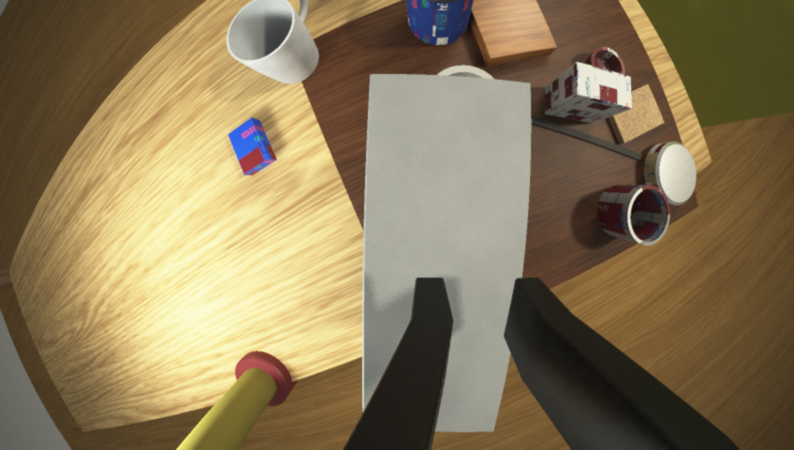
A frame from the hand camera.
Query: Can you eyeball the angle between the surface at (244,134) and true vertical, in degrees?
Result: 90
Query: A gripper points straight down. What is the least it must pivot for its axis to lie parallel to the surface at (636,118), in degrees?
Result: 90
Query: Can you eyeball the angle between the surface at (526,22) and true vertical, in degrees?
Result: 90
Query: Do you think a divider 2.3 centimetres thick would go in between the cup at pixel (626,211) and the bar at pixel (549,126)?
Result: Yes
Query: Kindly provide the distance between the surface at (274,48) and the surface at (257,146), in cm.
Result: 13.6
